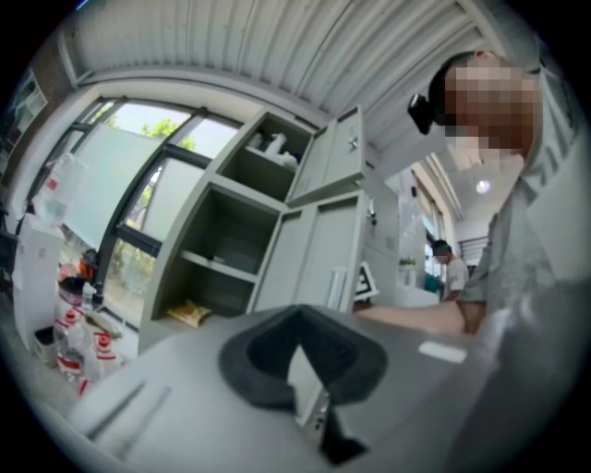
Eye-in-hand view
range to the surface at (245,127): 17.3 in
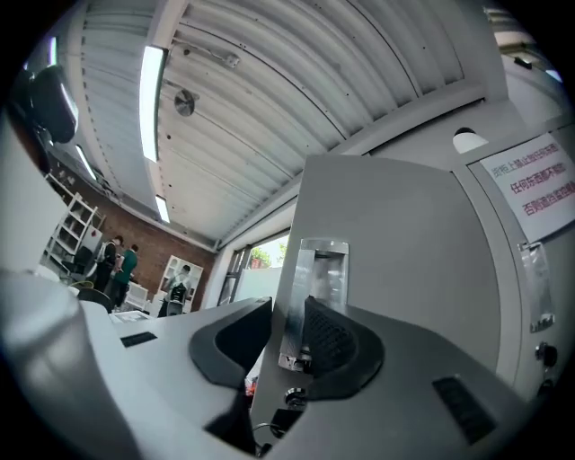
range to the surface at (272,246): 89.7 in
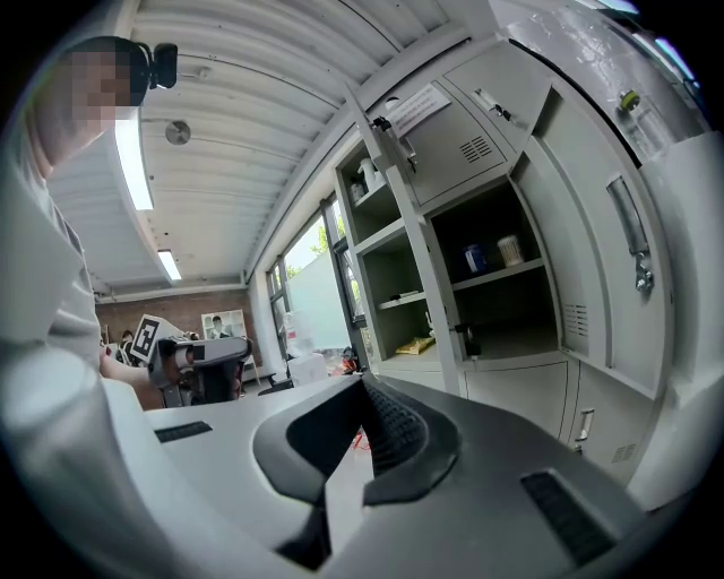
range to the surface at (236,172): 55.3 in
